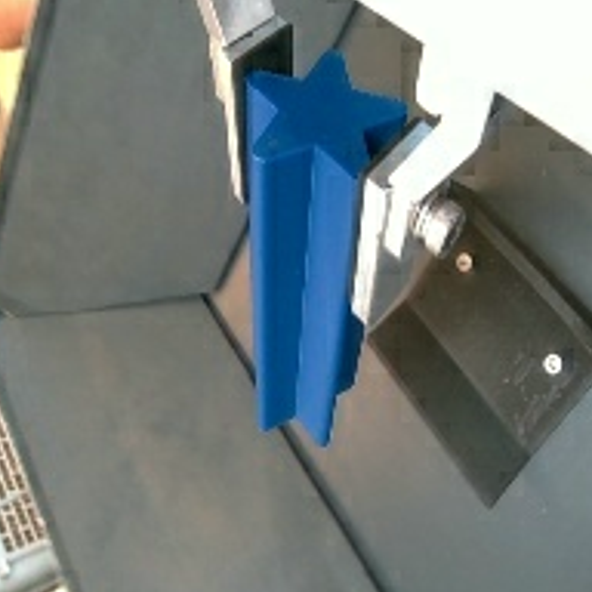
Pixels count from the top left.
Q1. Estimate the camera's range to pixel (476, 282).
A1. roughly 33.5 cm

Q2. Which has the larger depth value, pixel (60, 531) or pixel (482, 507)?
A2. pixel (60, 531)

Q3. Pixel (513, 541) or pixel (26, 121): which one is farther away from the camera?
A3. pixel (26, 121)

